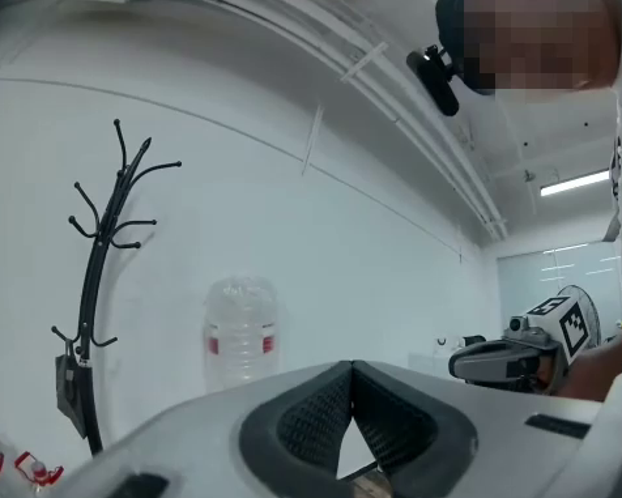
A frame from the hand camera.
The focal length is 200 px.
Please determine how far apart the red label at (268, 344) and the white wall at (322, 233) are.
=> Approx. 75 cm
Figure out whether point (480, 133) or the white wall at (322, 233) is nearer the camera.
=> The white wall at (322, 233)
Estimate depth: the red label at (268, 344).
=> Approx. 66 cm
